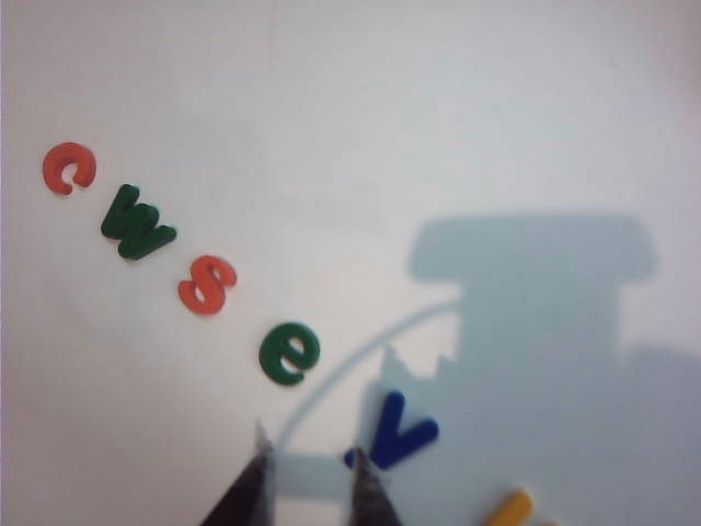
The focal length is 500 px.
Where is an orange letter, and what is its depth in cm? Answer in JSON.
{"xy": [203, 267], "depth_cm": 20.8}
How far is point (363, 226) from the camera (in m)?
0.20
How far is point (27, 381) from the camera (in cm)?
22.1
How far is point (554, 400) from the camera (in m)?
0.18
